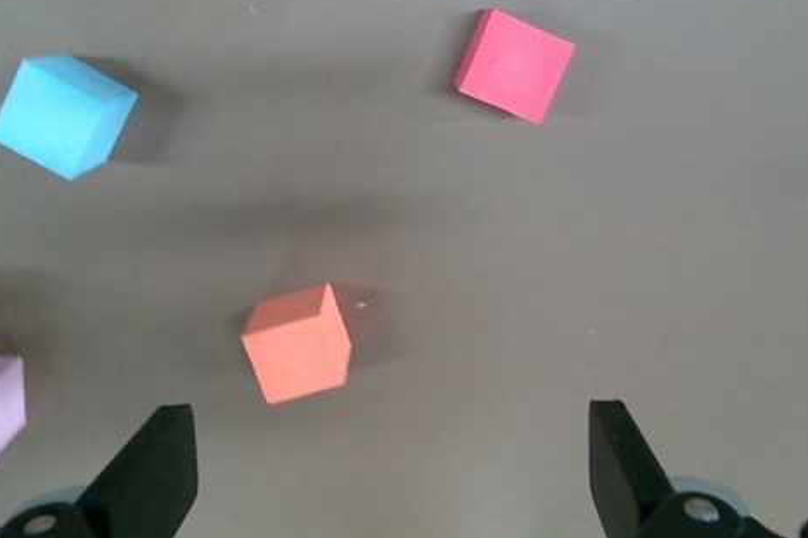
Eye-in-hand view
Would nudging the red block at (x=296, y=339) a little to the right in the camera's view make the gap between the red block at (x=296, y=339) and the gripper smaller or larger?
Answer:
smaller
Is the small light blue foam cube at (x=64, y=111) closer to the image's left edge than to its right edge?
Answer:
yes
Scanning the image right to left, which of the small light blue foam cube at (x=64, y=111) or the red block at (x=296, y=339) would the arm reach last?
Answer:
the small light blue foam cube
If pixel rows were numbered from the bottom of the photo upward, which of the small light blue foam cube at (x=64, y=111) or the red block at (x=296, y=339) would sit on a lower-numbered row?
Answer:
the red block
